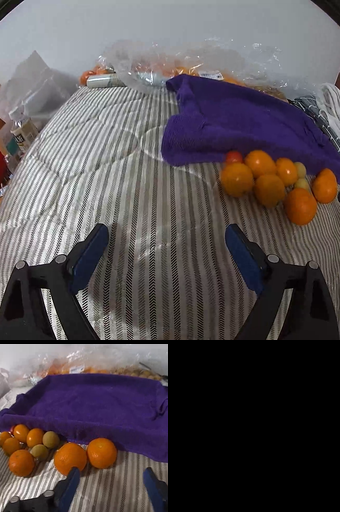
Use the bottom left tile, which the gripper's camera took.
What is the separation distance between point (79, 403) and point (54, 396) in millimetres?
90

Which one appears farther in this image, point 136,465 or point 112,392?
point 112,392

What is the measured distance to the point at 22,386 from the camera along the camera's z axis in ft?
1.451

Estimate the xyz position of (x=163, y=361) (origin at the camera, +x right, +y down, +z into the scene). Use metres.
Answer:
(0.217, -0.202, 0.270)

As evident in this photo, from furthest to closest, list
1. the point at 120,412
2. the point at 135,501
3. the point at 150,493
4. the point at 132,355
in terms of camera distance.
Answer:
the point at 132,355, the point at 120,412, the point at 135,501, the point at 150,493

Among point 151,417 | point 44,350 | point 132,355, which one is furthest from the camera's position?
point 44,350

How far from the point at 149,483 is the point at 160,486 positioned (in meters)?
0.015

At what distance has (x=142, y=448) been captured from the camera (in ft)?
0.502

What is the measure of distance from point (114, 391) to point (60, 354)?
0.323m

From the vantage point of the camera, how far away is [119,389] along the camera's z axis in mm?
294

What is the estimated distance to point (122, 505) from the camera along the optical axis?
0.115 m

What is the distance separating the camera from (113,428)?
156 mm

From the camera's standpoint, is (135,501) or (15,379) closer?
(135,501)

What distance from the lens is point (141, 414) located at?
214 millimetres

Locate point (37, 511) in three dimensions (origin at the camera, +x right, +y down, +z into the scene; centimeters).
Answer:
(-3.2, 4.9, 6.0)

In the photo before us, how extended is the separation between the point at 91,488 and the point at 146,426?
13.3cm

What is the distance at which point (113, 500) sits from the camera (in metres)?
0.122

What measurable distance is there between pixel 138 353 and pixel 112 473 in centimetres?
33.2

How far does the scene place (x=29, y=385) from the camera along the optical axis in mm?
419

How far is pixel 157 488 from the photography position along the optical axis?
0.225ft

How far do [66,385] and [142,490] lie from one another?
321 mm

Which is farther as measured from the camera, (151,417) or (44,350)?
(44,350)

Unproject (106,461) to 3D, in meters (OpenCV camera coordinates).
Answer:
(0.026, 0.040, 0.142)
